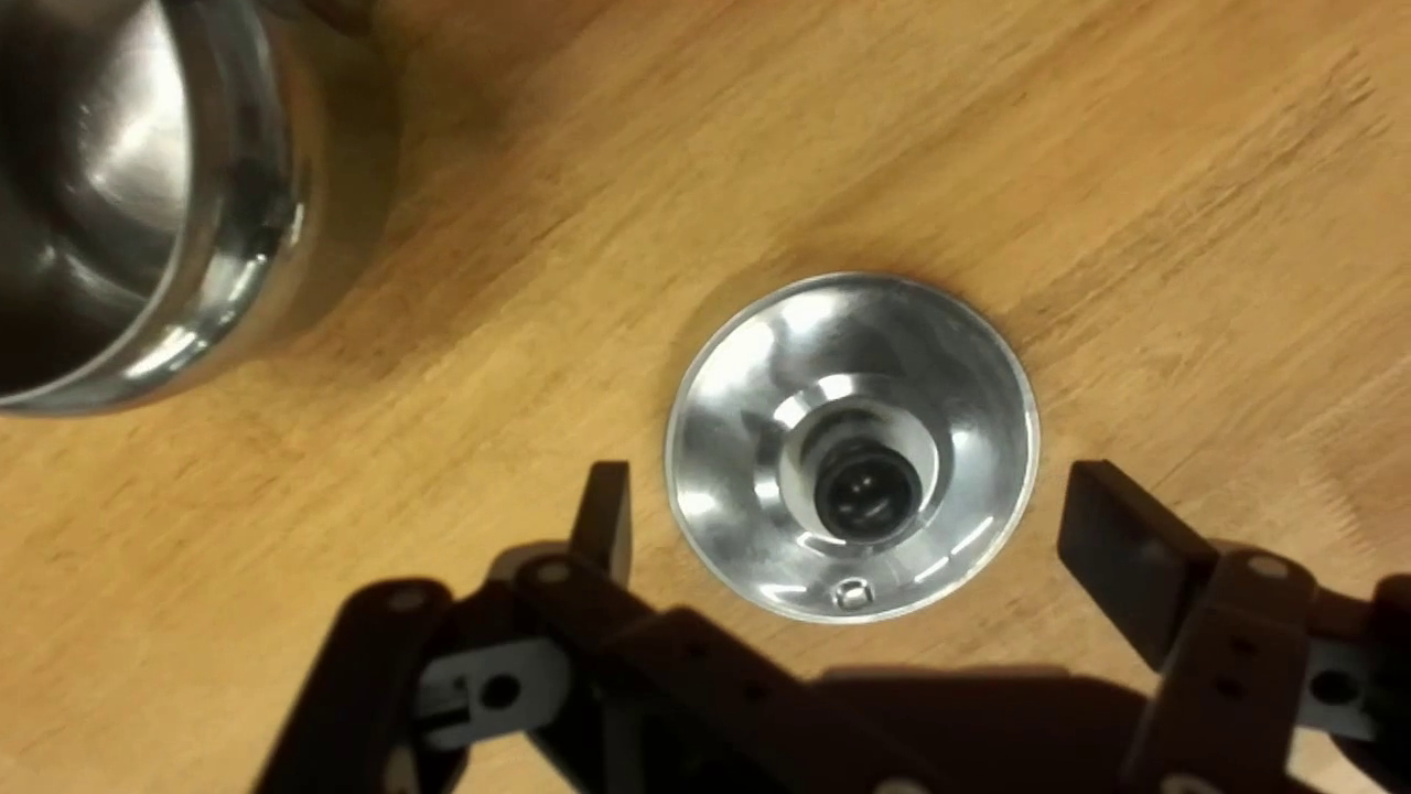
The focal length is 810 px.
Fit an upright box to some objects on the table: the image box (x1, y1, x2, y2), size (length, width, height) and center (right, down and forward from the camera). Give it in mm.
1. silver metal lid: [665, 273, 1040, 623]; [91, 91, 29]; [37, 18, 200] mm

